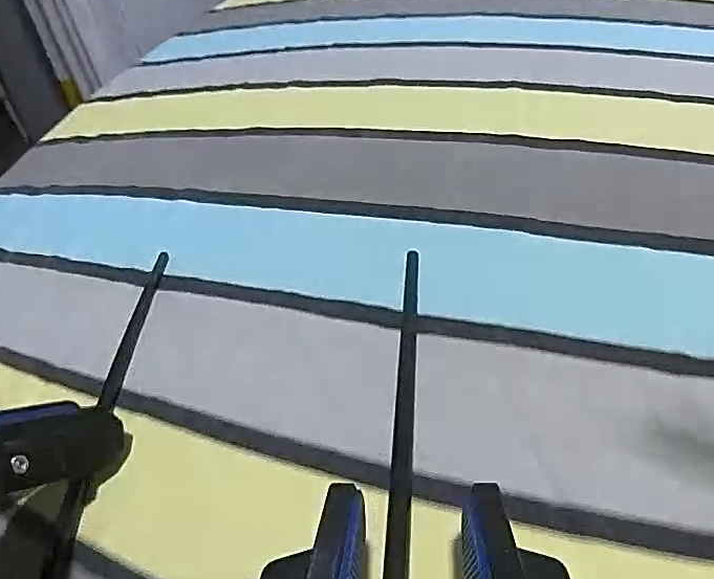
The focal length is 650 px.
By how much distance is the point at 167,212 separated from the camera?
0.886 ft

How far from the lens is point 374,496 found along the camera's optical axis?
0.490 ft

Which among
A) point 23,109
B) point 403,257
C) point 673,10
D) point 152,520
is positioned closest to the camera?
point 152,520

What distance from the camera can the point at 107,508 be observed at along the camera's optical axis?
165 millimetres

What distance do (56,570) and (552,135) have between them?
9.13 inches

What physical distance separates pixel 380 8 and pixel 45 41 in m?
1.110

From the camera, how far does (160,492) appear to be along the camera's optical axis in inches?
6.51

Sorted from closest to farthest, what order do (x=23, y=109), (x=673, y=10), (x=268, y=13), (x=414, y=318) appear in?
(x=414, y=318), (x=673, y=10), (x=268, y=13), (x=23, y=109)

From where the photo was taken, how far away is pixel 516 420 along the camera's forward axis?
15.5 centimetres

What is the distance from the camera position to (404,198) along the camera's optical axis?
0.768 feet

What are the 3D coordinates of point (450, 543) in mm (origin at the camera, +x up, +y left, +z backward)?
(-57, -20, -135)

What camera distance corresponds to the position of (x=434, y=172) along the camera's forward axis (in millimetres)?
243

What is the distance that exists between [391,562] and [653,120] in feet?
0.664

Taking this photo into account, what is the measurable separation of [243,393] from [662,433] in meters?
0.115

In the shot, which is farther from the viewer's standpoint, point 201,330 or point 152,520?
point 201,330

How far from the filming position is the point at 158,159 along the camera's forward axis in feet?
1.020

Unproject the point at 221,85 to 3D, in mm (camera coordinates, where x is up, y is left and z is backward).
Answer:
(121, 81, -364)

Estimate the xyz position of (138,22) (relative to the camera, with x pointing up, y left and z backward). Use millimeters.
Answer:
(538, 439, -1163)

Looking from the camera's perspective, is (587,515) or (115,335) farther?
(115,335)

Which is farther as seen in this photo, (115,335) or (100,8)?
(100,8)

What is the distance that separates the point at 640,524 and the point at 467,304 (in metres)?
0.083

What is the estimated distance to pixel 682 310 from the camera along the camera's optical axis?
16.6cm

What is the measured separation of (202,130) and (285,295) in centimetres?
15.0
